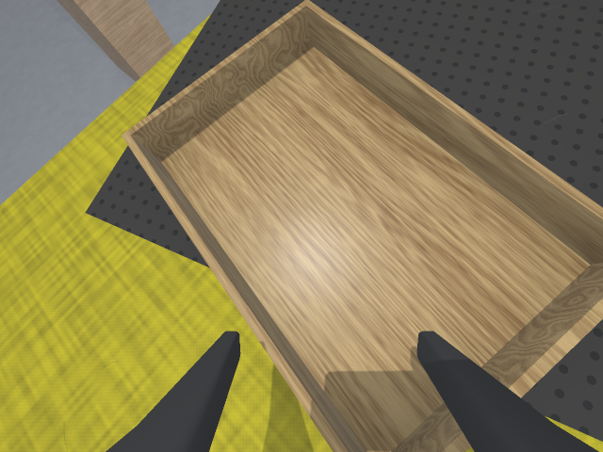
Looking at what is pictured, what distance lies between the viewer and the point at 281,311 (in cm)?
15.8

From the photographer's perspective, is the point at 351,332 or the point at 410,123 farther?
the point at 410,123

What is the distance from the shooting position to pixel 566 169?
0.161 metres

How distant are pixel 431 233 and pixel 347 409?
0.347ft

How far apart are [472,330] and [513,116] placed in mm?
139

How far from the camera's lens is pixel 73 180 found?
0.709 feet

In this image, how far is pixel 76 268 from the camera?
0.191 m

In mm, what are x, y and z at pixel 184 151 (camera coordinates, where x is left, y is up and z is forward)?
(88, 56, 203)

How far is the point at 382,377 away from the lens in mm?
140

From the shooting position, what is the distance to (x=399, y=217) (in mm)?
164

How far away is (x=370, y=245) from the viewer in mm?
162

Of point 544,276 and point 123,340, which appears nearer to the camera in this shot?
point 544,276

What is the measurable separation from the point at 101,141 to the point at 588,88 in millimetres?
353

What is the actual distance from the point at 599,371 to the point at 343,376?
0.122 m

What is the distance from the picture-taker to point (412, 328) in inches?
5.72

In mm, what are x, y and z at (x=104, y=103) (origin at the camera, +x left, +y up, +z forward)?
(1094, 681, 1507)

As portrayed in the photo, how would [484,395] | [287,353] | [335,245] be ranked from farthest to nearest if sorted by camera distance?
[335,245]
[287,353]
[484,395]
